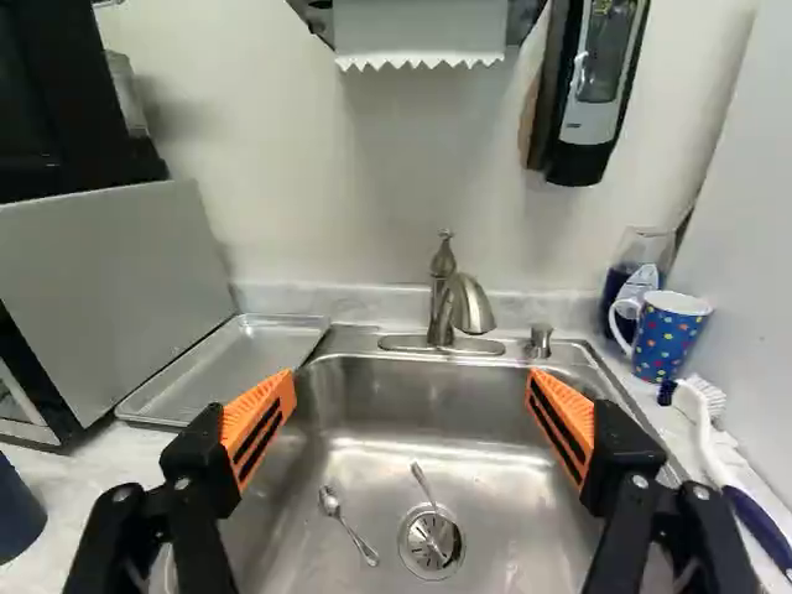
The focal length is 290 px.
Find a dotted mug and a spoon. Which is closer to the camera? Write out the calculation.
Dotted mug: at (672, 321), depth ≈ 44.1 cm
Spoon: at (328, 500), depth ≈ 52.2 cm
Depths: 44.1 < 52.2
Closer to the camera: dotted mug
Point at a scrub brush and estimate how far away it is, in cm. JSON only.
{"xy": [699, 401], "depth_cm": 40.7}
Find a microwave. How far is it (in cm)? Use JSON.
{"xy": [83, 130], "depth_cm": 38.2}
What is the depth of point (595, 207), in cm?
56.2
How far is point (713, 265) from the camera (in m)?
0.448
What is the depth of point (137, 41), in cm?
50.6
